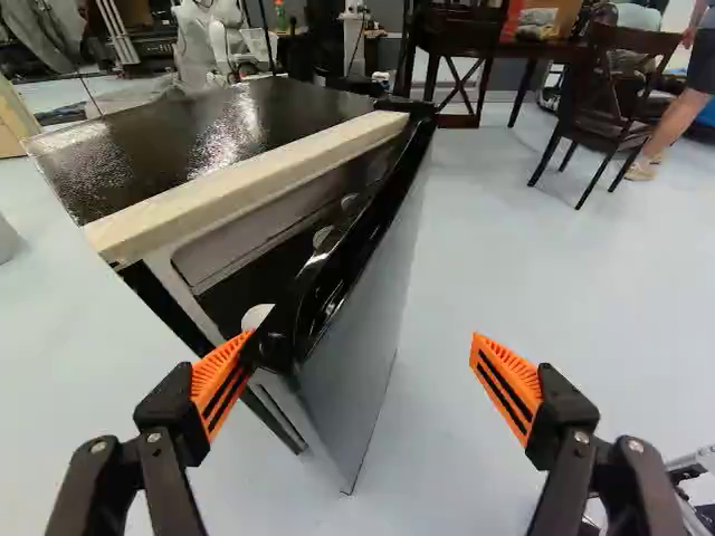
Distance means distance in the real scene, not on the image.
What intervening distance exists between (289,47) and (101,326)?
2.398 metres

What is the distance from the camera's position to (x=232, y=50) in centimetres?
194.3

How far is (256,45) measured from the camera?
76.76 inches

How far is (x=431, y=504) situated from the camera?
2.196 ft

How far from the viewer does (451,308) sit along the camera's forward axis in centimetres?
111.6

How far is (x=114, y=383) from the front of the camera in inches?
34.01

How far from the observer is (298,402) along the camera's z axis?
0.191 metres

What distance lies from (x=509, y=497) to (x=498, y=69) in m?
4.121

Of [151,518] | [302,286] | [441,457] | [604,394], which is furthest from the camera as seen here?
[604,394]

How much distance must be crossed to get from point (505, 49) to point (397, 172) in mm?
2097

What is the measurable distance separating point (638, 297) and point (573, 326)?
0.427 metres

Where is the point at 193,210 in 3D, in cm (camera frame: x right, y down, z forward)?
(-15.4, -6.0, 23.3)

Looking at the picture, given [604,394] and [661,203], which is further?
[661,203]

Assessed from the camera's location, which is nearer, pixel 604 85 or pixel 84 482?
pixel 84 482

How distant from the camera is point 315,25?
2.016 meters

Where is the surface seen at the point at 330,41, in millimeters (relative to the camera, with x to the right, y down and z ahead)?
(-301, -1849, 2046)

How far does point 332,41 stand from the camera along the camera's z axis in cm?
203.5

